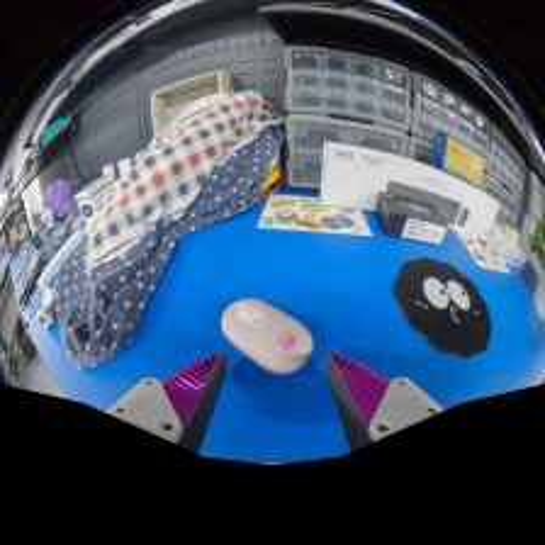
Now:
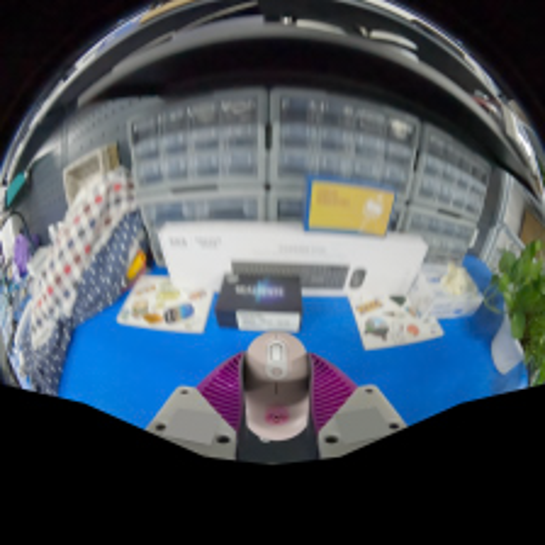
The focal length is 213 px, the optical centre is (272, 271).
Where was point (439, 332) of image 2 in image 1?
[508, 270]
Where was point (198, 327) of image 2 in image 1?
[365, 232]
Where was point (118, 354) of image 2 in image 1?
[274, 255]
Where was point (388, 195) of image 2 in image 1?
[482, 160]
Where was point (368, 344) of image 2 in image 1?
[478, 263]
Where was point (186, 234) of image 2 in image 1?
[353, 150]
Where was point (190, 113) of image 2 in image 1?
[355, 62]
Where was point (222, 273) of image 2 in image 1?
[376, 192]
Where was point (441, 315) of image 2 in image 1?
[507, 259]
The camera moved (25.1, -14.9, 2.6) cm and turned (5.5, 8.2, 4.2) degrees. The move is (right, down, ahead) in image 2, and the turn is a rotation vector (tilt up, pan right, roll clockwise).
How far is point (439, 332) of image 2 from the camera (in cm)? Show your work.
Same point in image 1: (508, 270)
Lens distortion: too large to triangulate
Estimated depth ≈ 34.2 cm
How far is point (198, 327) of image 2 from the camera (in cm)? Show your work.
Same point in image 1: (365, 232)
Lens distortion: too large to triangulate
Estimated depth ≈ 36.9 cm
